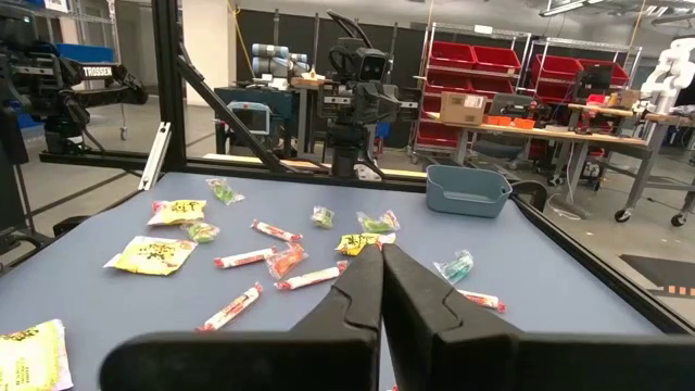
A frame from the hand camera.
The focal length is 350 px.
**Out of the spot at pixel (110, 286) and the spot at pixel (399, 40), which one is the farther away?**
The spot at pixel (399, 40).

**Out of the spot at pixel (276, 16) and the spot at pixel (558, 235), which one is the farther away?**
The spot at pixel (276, 16).

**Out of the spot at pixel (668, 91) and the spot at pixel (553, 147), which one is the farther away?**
The spot at pixel (553, 147).

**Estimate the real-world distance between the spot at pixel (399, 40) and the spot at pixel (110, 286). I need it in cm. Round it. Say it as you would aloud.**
Four hundred thirty-one centimetres.

